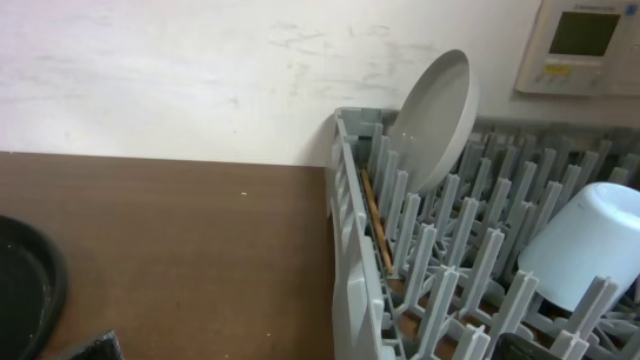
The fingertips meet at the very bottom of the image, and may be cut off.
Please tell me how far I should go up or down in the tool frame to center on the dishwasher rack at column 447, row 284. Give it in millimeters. down: 79 mm
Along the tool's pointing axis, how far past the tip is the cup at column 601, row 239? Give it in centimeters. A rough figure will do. 16 cm
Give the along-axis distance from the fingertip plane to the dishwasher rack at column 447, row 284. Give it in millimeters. 139 mm
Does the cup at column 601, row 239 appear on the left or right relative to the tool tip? right
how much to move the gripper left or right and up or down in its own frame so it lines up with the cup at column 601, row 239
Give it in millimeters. right: 209 mm, down: 57 mm
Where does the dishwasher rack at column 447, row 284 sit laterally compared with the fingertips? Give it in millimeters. right: 97 mm
